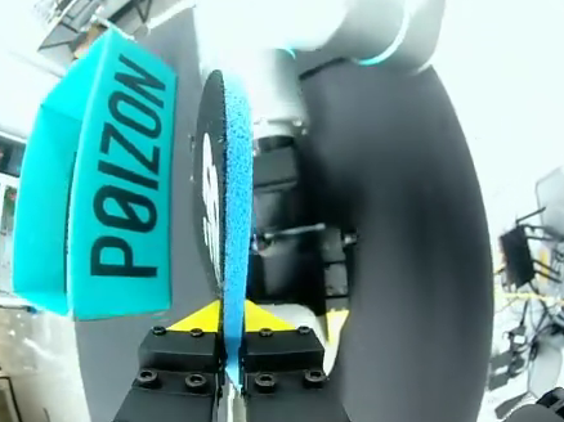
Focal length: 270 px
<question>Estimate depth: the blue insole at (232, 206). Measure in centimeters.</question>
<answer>7.3 centimeters</answer>
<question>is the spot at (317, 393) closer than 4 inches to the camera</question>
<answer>yes</answer>
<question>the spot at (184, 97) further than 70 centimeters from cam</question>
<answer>no</answer>
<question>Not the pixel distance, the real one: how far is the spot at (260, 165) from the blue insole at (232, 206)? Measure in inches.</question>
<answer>5.8 inches</answer>
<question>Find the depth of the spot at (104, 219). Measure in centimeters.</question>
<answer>26.0 centimeters</answer>
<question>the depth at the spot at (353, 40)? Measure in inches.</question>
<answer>6.6 inches</answer>
